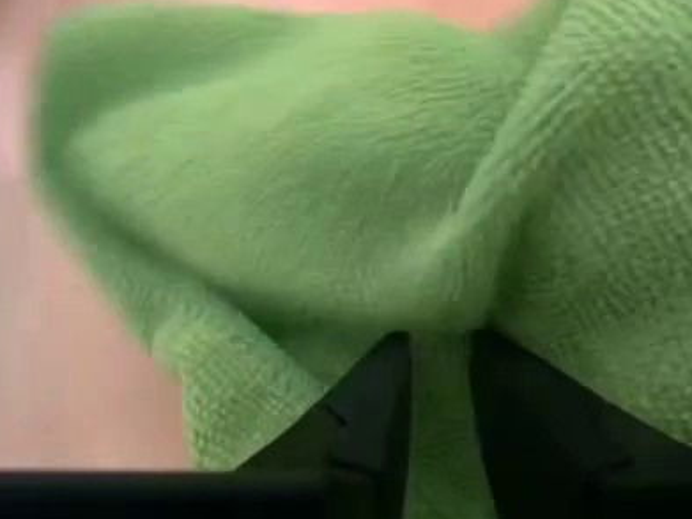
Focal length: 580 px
point-to-point distance the surface at (x=576, y=195)–the surface at (x=432, y=326) ... 4 cm
the bright green towel at (x=445, y=316) observed depth ... 11 cm
farther of the surface at (x=436, y=124) and the surface at (x=138, y=61) ... the surface at (x=138, y=61)
the surface at (x=59, y=183) z distance from camera ... 17 cm
distance from camera to the surface at (x=432, y=326) ... 11 cm
